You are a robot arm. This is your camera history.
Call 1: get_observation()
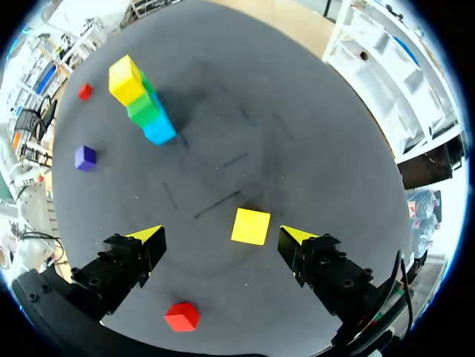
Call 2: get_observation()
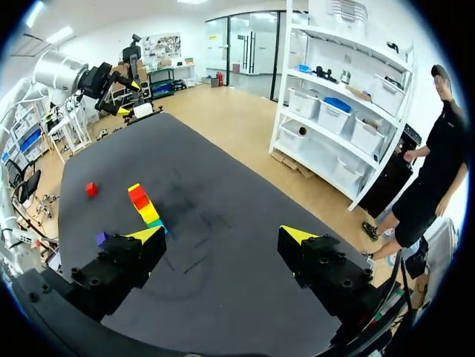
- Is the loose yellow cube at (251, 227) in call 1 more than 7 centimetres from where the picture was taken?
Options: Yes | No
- Yes
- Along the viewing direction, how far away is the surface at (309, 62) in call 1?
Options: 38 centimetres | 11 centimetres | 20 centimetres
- 20 centimetres
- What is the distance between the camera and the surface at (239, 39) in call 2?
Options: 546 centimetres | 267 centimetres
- 267 centimetres
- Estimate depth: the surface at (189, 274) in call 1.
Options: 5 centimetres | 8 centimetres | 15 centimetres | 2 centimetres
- 15 centimetres
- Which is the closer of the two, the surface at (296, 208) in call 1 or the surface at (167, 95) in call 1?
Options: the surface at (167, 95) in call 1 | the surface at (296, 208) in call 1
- the surface at (296, 208) in call 1
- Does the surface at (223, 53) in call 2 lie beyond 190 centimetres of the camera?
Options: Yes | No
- Yes
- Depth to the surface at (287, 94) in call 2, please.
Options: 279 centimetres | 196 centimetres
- 279 centimetres
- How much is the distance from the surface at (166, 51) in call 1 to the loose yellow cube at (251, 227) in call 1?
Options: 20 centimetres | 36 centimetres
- 36 centimetres
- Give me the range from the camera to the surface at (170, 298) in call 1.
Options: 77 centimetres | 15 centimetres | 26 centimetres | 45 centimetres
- 15 centimetres
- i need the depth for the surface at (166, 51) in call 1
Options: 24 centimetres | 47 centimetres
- 24 centimetres
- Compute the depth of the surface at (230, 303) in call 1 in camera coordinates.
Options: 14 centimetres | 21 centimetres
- 14 centimetres
